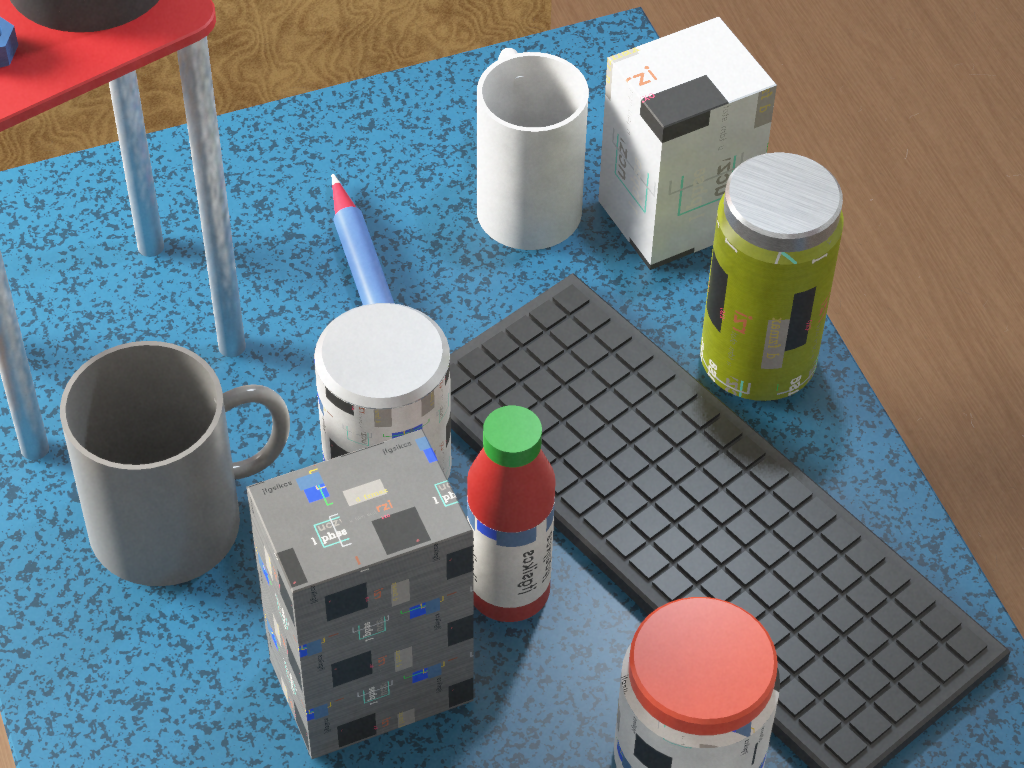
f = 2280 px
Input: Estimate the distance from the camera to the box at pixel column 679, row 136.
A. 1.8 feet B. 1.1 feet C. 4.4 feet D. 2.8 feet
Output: C
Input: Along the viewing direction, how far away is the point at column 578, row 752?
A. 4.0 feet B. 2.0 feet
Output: A
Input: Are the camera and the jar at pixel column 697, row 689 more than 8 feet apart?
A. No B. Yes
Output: A
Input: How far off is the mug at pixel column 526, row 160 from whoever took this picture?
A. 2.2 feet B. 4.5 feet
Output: B
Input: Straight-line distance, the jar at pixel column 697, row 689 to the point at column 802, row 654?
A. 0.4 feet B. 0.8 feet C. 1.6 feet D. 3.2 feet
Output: A
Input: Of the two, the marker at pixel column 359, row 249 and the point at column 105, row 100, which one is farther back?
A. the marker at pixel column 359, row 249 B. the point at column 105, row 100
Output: B
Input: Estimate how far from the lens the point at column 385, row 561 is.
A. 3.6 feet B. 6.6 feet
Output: A
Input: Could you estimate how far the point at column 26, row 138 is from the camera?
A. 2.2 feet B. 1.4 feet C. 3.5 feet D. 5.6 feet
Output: D
